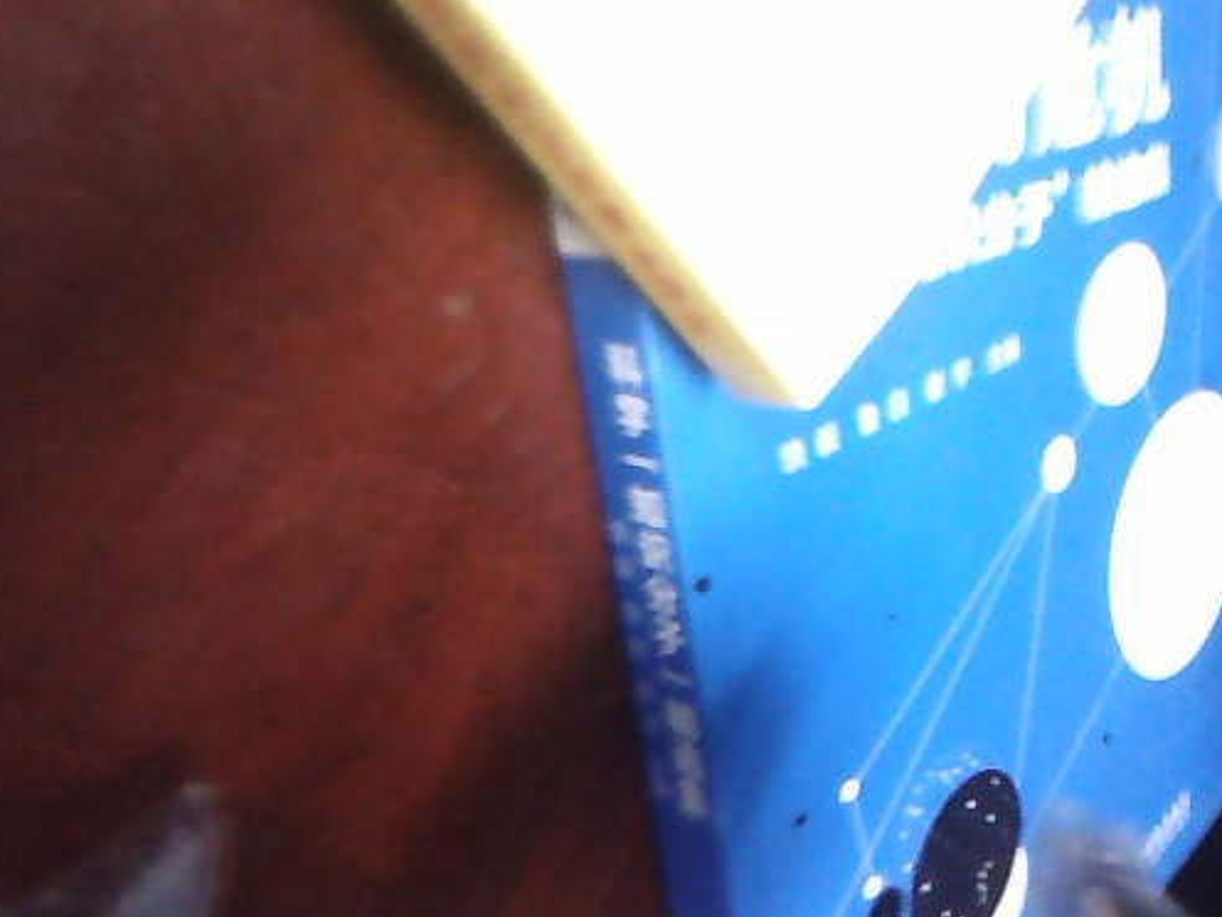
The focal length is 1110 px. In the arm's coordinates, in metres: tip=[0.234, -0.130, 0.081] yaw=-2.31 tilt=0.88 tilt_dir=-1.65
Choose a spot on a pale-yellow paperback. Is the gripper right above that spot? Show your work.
Pale-yellow paperback: at (737, 25)
Where the gripper would land: (417, 741)
Error right in the picture: about 0.014 m
Error up in the picture: about 0.072 m
Picture right, in the arm's axes = (cos(yaw), sin(yaw)) = (cos(-2.31), sin(-2.31)) = (-0.674, -0.739)
Picture up, in the arm's axes = (-sin(yaw), cos(yaw)) = (0.739, -0.674)
Move = error right * picture right + error up * picture up = 0.014 * (-0.674, -0.739) + 0.072 * (0.739, -0.674) = (0.044, -0.059) m
New position = tip + move = (0.234, -0.130) + (0.044, -0.059) = (0.278, -0.189) m
Length of the move = sqrt(0.044^2 + (-0.059)^2) = 0.074 m
Lined up (within 0.02 m)? 0.074 >= 0.02, so no
